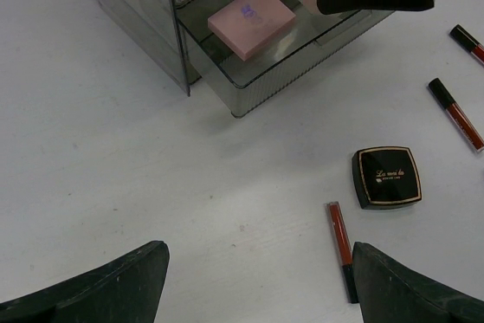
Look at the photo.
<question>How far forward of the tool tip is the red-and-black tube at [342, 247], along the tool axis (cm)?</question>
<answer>11 cm</answer>
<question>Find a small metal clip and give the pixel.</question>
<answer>I can't see the small metal clip here.</answer>
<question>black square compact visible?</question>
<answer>Yes</answer>
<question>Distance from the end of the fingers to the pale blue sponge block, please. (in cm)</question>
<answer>The camera can't see the pale blue sponge block from here.</answer>
